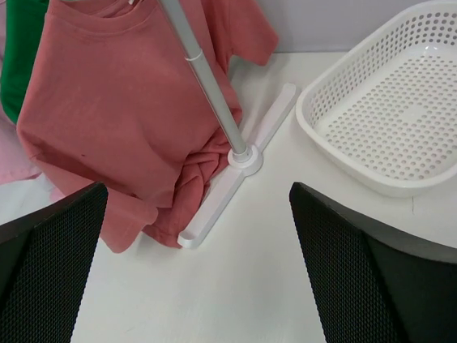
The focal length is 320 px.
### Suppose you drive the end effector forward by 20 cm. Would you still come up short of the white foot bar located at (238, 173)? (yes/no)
yes

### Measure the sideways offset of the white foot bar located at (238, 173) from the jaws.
right by 6.6 cm

